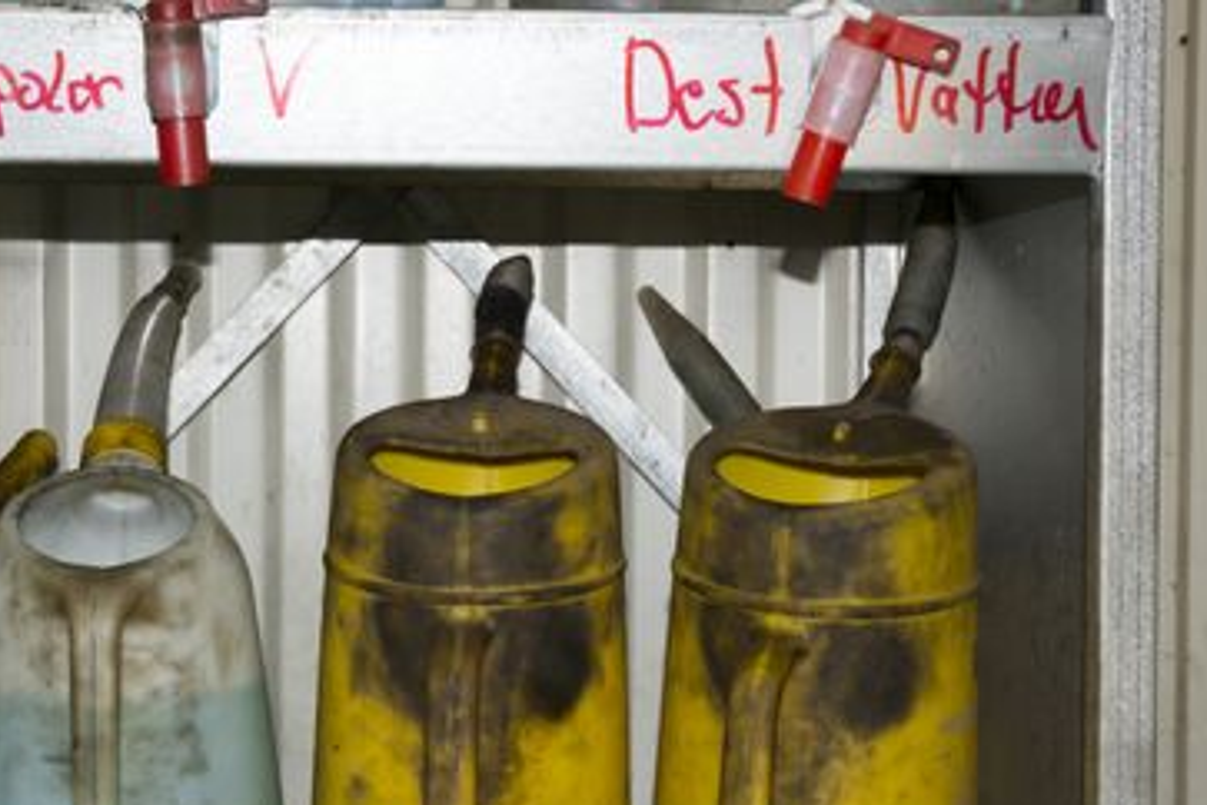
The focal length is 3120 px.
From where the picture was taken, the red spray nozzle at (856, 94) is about 1.47 metres away.
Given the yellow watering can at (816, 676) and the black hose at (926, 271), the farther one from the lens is the black hose.
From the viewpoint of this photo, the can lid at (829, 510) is 1.49 metres away.
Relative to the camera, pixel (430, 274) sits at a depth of 1.98 metres.
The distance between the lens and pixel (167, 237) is 1.97 metres.
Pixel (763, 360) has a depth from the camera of 2.00 metres.
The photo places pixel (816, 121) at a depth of 1.48 metres.
